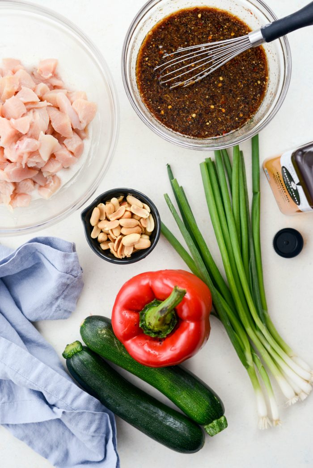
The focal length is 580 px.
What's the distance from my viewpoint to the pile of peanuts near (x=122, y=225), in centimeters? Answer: 53.5 centimeters.
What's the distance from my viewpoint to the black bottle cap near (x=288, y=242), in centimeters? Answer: 57.0 centimeters.
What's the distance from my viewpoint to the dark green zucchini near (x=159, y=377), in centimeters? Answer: 55.7 centimeters.
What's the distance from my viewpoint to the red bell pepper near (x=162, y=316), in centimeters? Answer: 47.3 centimeters.
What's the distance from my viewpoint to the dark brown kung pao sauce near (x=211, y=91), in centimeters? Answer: 54.5 centimeters.
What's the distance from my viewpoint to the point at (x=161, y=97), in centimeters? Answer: 55.1 centimeters.
